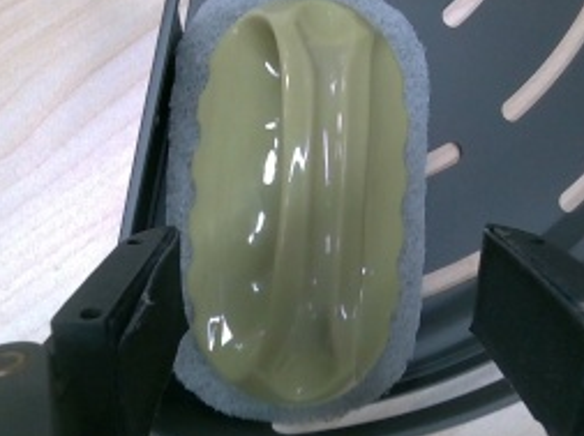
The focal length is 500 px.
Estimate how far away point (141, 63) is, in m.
0.168
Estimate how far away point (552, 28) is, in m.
0.185
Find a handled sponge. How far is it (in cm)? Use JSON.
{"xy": [301, 199], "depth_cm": 13.2}
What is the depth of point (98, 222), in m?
0.168
